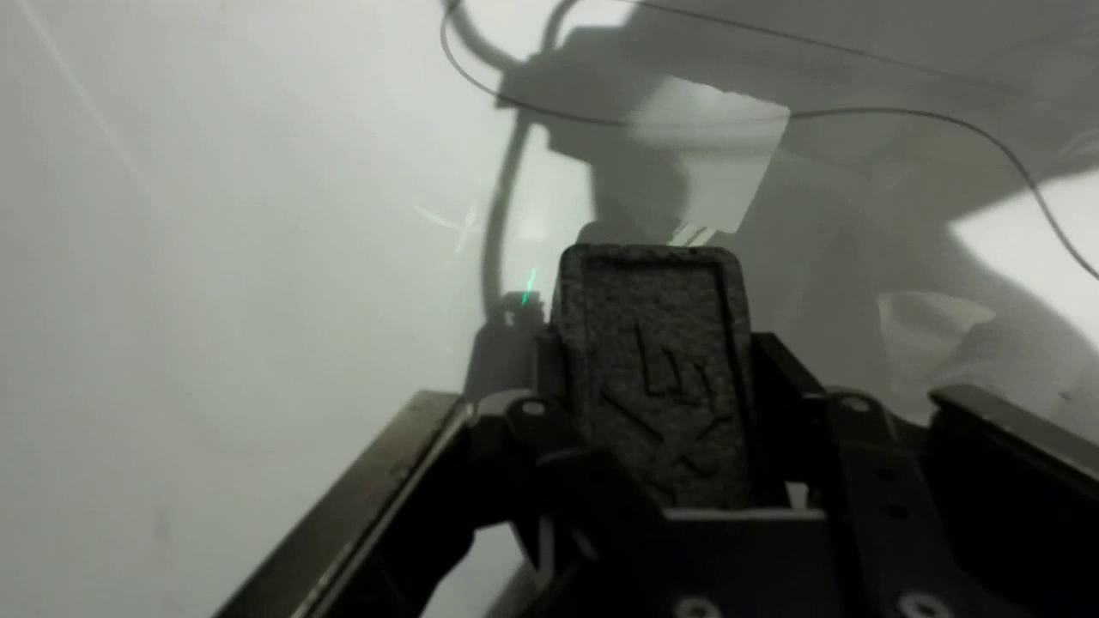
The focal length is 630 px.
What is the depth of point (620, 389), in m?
0.141
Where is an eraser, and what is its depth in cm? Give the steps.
Pixel: (661, 317)
Edge pixels: (566, 377), (749, 375)
Size in pixels = sqrt((749 - 566)^2 + (377 - 375)^2) = 183 px
True size: about 4.3 cm
Depth = focal length * true size / size in pixels = 630 * 4.3 / 183 = 14.8 cm
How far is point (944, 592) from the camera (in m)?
0.071
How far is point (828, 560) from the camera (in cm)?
8.7
